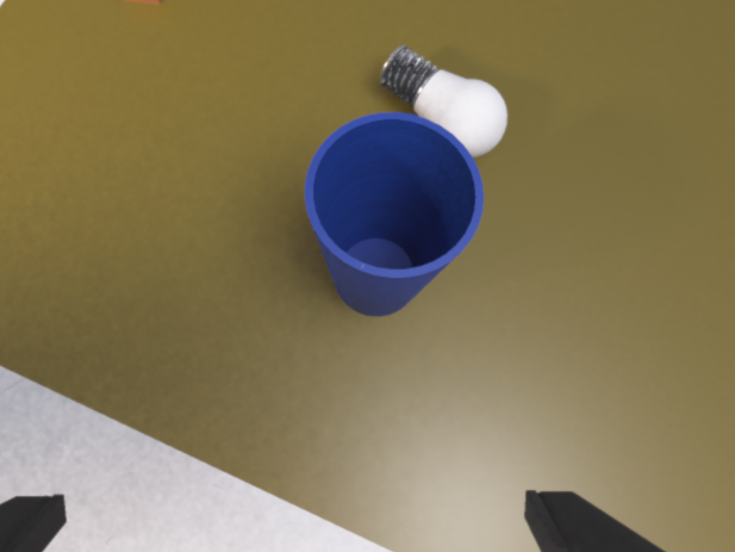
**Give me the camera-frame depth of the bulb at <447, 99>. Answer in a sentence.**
It's 0.306 m away.

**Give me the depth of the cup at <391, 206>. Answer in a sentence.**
It's 0.282 m away.

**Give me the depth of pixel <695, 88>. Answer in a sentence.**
It's 0.358 m away.

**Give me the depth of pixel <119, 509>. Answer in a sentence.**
It's 0.276 m away.

